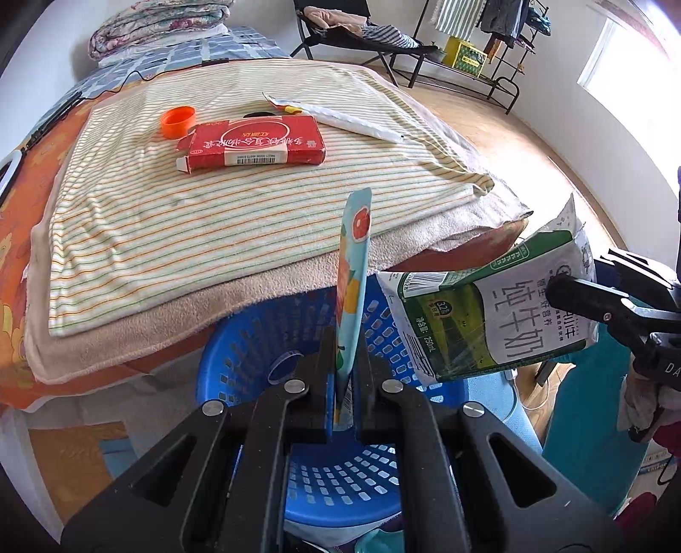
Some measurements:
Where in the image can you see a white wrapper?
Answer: (348, 121)
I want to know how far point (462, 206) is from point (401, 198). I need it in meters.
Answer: about 0.091m
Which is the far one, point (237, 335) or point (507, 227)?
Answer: point (507, 227)
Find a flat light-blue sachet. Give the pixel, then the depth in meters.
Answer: (354, 272), 0.094m
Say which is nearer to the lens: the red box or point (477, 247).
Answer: the red box
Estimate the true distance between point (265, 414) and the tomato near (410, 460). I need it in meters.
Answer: not found
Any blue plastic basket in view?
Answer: yes
